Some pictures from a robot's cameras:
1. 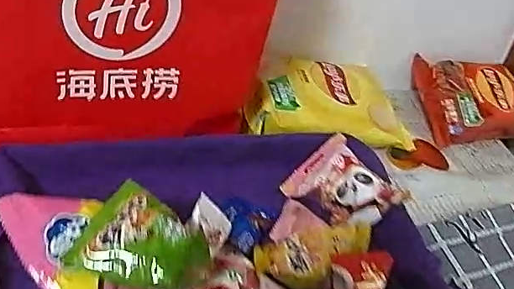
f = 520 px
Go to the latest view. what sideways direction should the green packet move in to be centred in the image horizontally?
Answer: right
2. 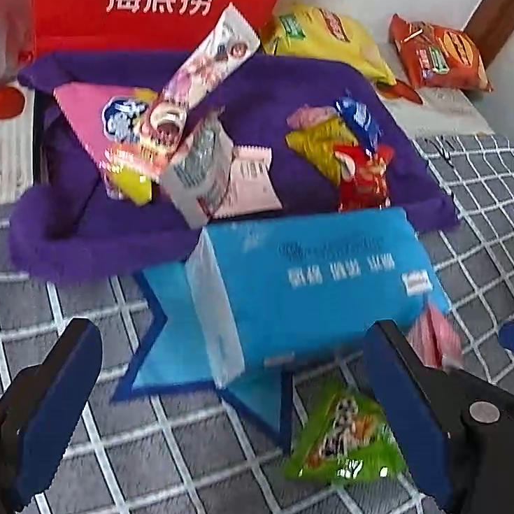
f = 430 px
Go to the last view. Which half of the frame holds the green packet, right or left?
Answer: right
